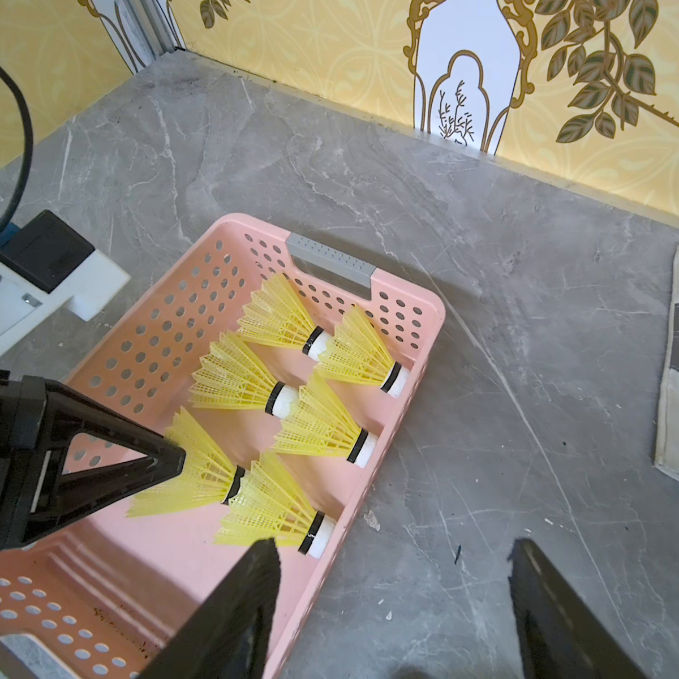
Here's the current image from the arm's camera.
**Question:** Is the arm lined up on the yellow-green shuttlecock at (356,359), give or take 40 mm?
**Answer:** No

**Question:** Compute the distance along the gripper's forward axis from the finger tips to the yellow-green shuttlecock at (356,359). Answer in millimeters. A rough figure will do.
**Answer:** Roughly 214 mm.

